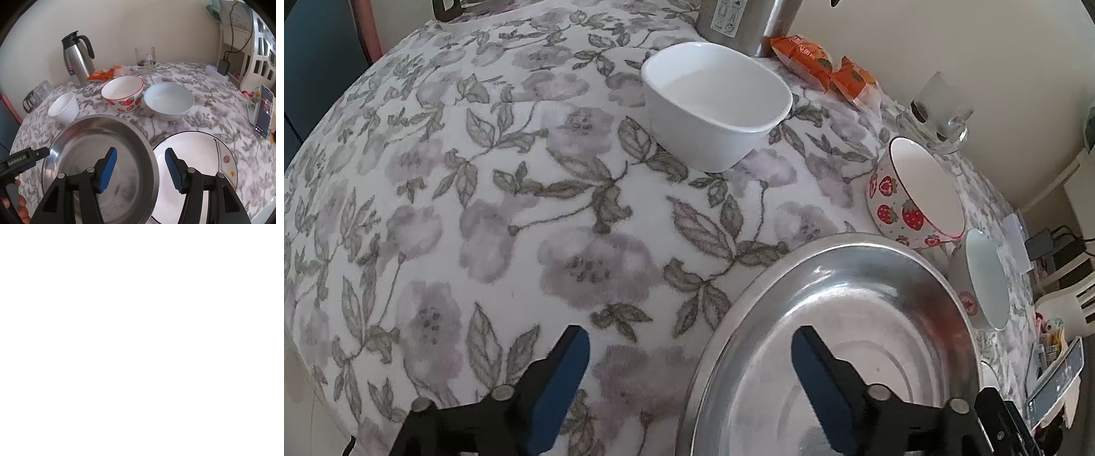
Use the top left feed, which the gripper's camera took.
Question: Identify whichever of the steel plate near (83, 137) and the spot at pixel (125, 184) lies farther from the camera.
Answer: The steel plate near (83, 137)

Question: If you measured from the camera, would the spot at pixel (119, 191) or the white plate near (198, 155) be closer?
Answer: The spot at pixel (119, 191)

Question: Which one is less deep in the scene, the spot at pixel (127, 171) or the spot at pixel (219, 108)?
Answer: The spot at pixel (127, 171)

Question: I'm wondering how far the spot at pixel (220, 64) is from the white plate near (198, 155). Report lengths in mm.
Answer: 386 mm

